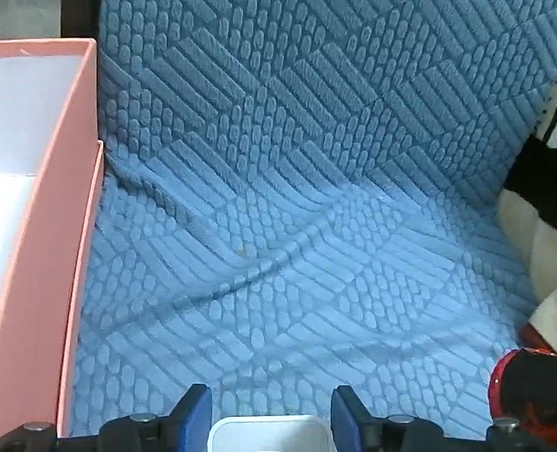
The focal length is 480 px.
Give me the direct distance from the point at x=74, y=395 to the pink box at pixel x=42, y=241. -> 10.1cm
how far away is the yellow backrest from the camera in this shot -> I can't answer that: there isn't a yellow backrest in the photo.
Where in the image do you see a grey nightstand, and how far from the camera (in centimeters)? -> I don't see the grey nightstand anywhere in the frame.
